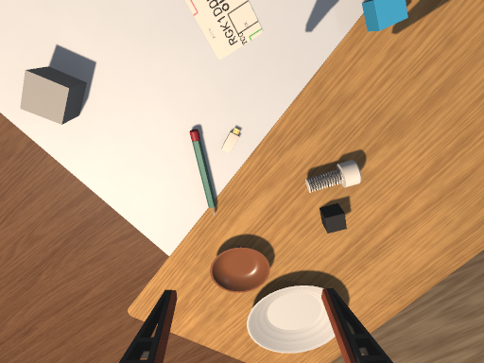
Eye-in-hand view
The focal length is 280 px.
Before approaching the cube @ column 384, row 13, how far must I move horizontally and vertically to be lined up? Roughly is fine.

Right by 14 centimetres / up by 14 centimetres.

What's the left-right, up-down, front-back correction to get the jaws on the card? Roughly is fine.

Left by 1 centimetre / up by 14 centimetres / forward by 22 centimetres.

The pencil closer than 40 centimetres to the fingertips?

Yes.

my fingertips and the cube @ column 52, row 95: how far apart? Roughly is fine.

27 centimetres.

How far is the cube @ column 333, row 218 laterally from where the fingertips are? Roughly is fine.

Right by 12 centimetres.

